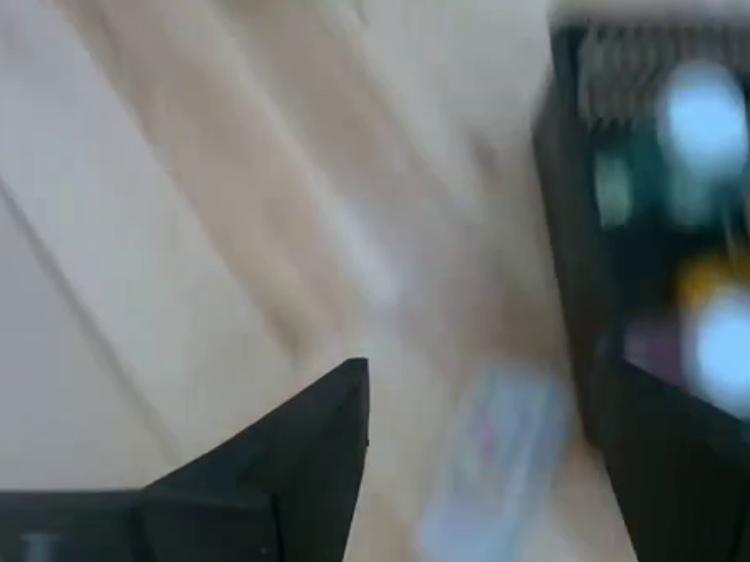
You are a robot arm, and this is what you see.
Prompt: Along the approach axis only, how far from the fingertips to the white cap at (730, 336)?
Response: 4.3 centimeters

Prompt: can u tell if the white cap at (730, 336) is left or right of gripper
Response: Right

